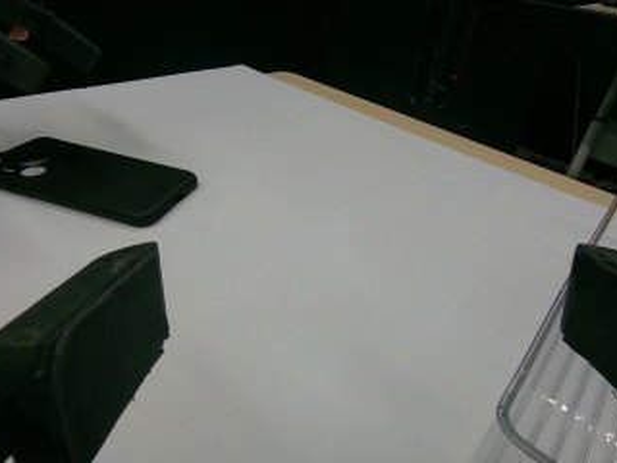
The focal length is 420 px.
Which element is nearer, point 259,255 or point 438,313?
point 438,313

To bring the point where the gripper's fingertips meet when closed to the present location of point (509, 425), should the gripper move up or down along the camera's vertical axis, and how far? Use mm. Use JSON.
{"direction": "down", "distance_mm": 51}

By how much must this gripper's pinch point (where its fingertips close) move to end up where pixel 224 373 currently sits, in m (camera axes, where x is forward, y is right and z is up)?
(0.103, -0.056, -0.066)

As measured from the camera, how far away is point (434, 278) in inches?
11.23

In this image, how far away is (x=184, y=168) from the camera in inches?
15.12

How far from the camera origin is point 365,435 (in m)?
0.19

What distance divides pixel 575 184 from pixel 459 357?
1.072ft

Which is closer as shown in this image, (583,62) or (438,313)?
(438,313)

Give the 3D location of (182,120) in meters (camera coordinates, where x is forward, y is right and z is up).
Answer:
(0.472, -0.140, 0.124)

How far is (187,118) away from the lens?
47.7 cm

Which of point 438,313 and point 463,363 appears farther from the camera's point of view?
point 438,313

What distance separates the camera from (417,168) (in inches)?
16.56

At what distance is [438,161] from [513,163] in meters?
0.12

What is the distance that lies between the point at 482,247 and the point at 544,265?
46mm

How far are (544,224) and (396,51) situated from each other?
1439 mm

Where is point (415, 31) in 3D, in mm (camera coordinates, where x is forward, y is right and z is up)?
(1549, 402, 749)

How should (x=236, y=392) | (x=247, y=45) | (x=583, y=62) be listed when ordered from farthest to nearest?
(x=583, y=62) → (x=247, y=45) → (x=236, y=392)

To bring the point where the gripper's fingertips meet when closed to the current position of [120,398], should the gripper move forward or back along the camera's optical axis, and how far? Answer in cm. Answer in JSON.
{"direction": "back", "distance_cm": 4.1}

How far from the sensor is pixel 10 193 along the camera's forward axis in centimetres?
33.1

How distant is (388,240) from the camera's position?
31.8 cm

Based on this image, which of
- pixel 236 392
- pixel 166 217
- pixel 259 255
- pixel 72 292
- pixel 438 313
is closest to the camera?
pixel 72 292

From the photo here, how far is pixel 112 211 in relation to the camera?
1.009 feet

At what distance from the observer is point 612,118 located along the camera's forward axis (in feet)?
4.82

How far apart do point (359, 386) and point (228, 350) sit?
7.2 cm

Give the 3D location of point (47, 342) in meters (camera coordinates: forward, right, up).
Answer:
(0.054, -0.033, -0.014)

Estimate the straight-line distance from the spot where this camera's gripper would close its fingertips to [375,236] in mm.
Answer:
212

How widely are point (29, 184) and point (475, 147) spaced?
0.47 meters
